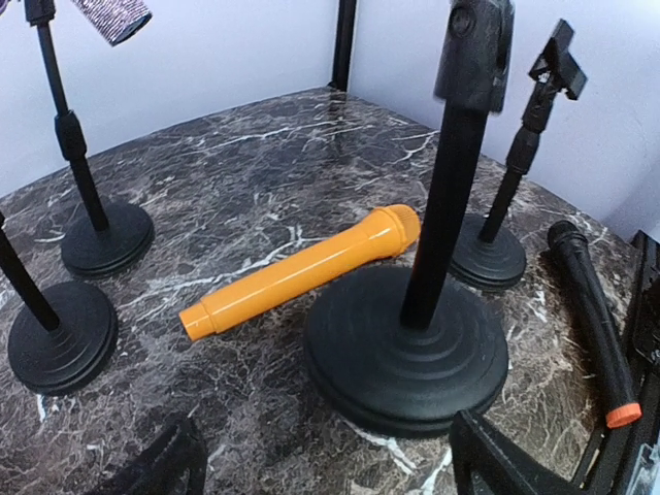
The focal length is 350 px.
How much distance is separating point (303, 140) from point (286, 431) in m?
0.42

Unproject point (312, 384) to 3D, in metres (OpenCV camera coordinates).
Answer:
(-0.004, 0.064, 0.159)

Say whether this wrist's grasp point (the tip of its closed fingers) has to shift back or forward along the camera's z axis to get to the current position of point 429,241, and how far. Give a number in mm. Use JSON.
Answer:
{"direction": "forward", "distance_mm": 46}

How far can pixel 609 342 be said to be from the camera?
9.33 inches

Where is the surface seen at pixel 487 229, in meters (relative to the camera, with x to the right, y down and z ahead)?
(0.170, -0.020, 0.336)

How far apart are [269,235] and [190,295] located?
106mm

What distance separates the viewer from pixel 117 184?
418 millimetres

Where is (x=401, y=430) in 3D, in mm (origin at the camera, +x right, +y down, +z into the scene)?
(35, 80, 139)

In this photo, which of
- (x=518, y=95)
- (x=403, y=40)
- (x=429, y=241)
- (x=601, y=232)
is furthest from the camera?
(x=403, y=40)

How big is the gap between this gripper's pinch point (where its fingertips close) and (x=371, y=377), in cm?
6.4

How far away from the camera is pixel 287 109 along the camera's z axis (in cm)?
62.2

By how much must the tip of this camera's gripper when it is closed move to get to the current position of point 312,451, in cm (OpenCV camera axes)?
(-0.8, 7.8, 11.4)

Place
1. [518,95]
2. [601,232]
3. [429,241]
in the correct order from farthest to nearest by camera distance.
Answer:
[518,95]
[601,232]
[429,241]

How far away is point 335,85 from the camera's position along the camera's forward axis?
788mm

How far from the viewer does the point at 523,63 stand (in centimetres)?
48.5

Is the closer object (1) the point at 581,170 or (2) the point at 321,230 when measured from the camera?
(2) the point at 321,230

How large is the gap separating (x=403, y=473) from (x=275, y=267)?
0.604 ft

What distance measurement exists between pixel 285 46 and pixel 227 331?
61.5cm

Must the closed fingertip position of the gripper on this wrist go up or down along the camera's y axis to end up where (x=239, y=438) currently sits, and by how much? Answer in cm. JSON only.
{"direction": "down", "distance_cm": 7.2}

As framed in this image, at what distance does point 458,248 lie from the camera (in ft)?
1.11

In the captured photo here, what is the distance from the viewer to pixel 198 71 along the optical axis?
56.0 cm

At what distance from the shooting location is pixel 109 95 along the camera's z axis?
0.47m

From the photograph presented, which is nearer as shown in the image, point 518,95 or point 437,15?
point 518,95

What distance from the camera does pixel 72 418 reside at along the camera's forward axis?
0.20m

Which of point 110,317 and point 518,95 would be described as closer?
point 110,317

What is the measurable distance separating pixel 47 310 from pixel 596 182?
74.9 cm

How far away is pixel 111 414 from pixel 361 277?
0.20 m
